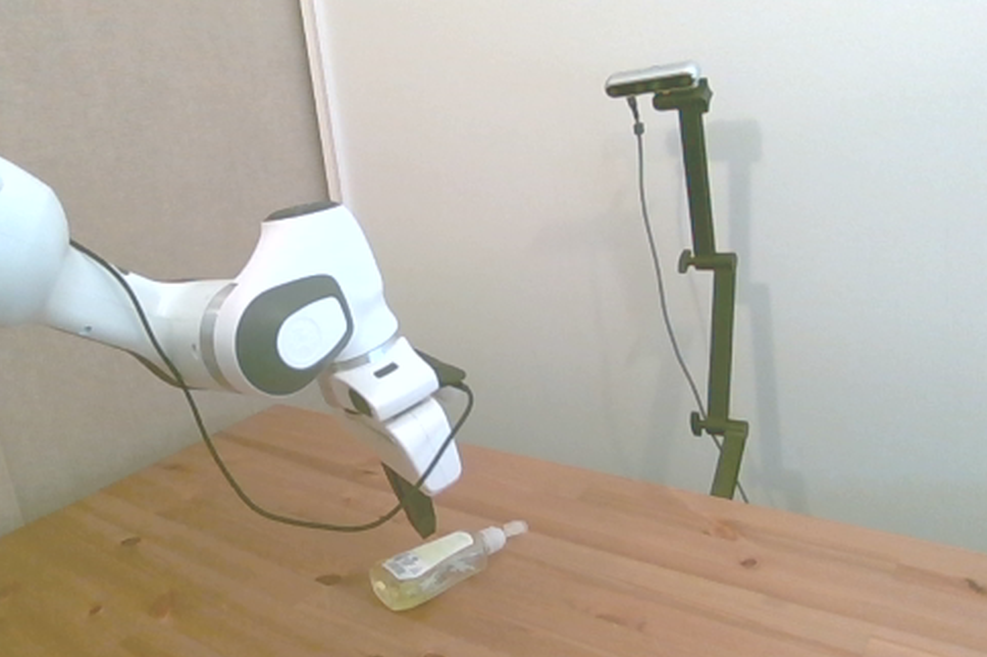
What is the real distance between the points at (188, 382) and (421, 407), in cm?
19.7
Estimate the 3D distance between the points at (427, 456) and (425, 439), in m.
0.014
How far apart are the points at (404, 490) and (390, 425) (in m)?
0.129
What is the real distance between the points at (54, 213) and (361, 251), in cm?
25.7
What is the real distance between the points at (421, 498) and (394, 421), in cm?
14.0
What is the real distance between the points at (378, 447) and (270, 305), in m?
0.212
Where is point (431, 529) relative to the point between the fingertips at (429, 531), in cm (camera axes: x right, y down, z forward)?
0.2, -0.4, -0.9
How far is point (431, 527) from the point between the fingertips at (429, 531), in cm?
1.2
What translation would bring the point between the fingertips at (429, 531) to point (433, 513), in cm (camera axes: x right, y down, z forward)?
0.3, -2.2, -1.5
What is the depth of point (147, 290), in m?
0.665
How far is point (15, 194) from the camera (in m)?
0.469
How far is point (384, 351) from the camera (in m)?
0.696
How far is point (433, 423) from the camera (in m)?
0.671
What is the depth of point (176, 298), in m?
0.676
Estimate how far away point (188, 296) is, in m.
0.668
